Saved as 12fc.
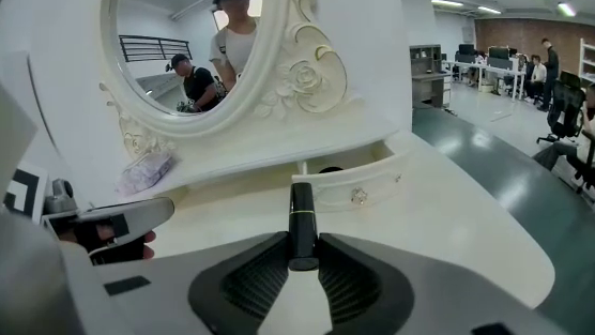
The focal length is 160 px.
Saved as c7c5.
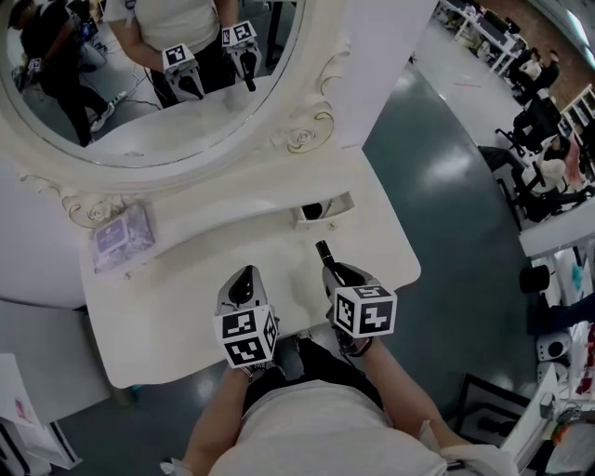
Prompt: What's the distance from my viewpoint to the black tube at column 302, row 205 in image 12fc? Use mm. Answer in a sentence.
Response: As far as I can tell, the black tube at column 302, row 205 in image 12fc is 122 millimetres from the camera.

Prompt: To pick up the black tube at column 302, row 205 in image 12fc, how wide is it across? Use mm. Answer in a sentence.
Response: To fit around the black tube at column 302, row 205 in image 12fc, the fingers should spread 19 millimetres.

